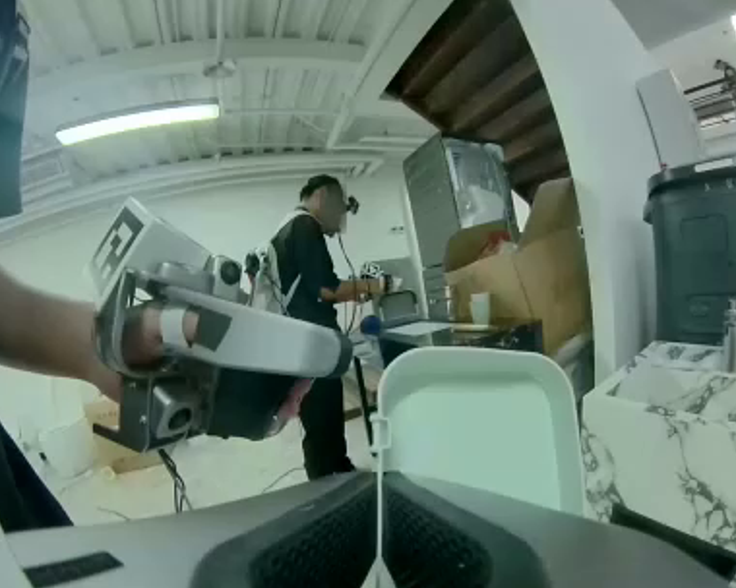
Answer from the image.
depth of pixel [601, 294] - 0.95 metres
lens-to-white rounded-rectangle plastic soap dish distance - 0.12 metres
